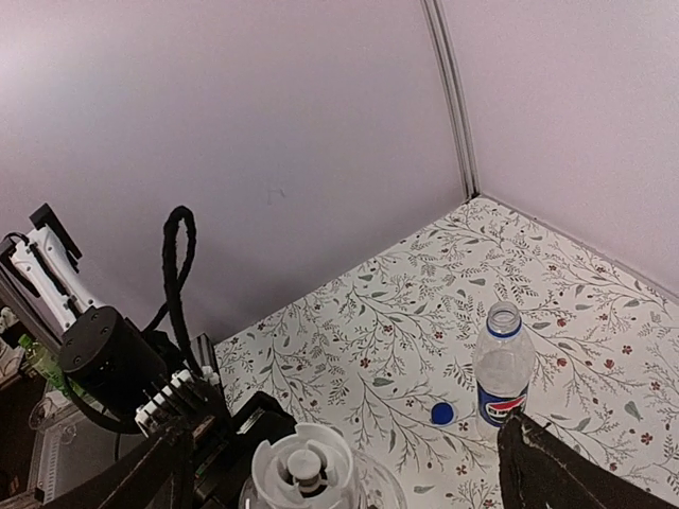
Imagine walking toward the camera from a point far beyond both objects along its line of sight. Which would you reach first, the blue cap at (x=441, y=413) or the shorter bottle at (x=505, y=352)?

The blue cap

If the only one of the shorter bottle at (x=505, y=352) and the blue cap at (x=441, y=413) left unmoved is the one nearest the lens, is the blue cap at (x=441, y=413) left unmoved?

No

